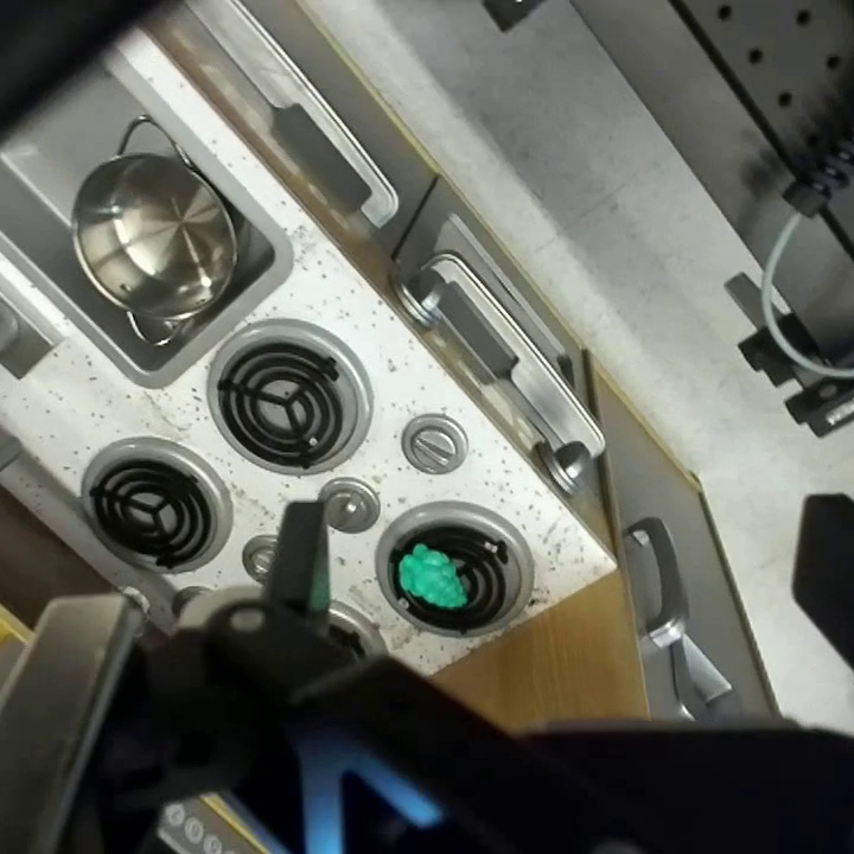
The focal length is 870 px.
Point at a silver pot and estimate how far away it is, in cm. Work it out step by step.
Pixel: (157, 239)
Edge pixels: (96, 168), (210, 303)
Size in the image = √((210 − 96)² + (303 − 168)²) = 177 px
Physical size ≈ 12.9 cm
Depth = focal length × physical size ÷ size in the image = 870 × 12.9 ÷ 177 = 63.4 cm
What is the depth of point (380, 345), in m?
0.665
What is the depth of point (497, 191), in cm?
117.6
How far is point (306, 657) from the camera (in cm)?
10.5
